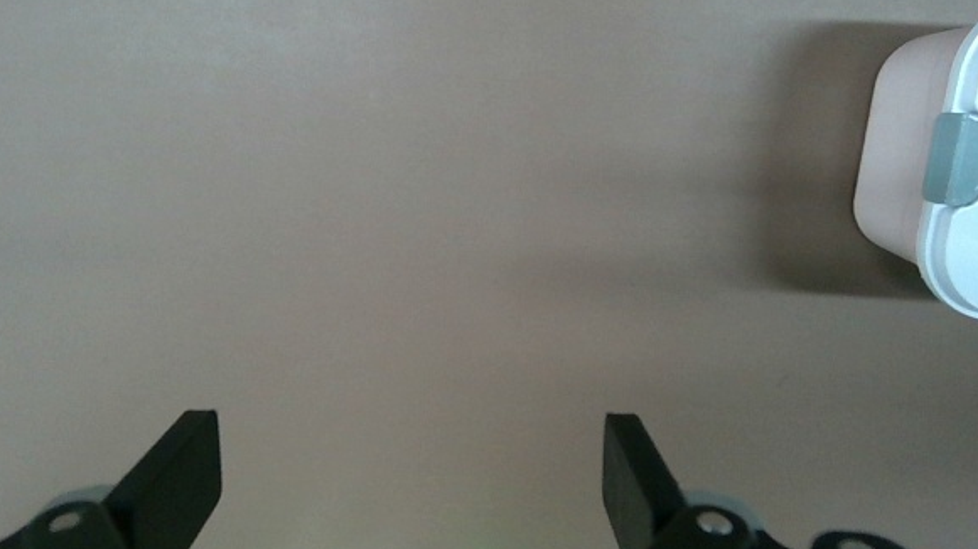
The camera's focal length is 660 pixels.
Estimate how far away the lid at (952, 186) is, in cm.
48.4
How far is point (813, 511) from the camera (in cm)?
67.4
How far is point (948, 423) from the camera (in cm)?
65.4
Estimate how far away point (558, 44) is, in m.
0.596
